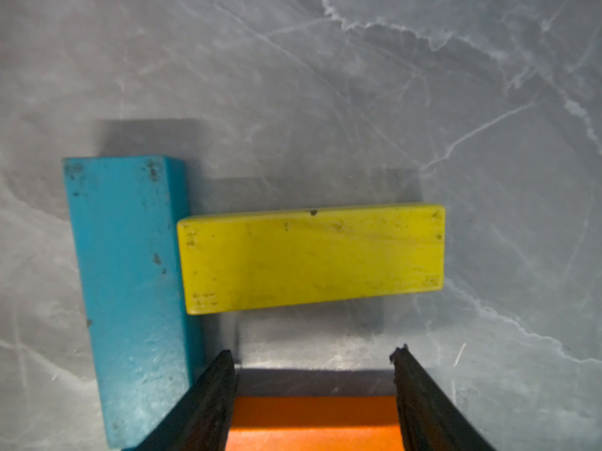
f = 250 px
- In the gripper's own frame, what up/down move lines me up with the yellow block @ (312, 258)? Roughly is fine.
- up: 4 cm
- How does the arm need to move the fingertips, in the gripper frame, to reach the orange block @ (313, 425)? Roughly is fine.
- left: 0 cm / down: 2 cm / back: 1 cm
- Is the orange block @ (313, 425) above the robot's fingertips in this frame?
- no
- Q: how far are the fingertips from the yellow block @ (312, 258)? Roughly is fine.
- 4 cm
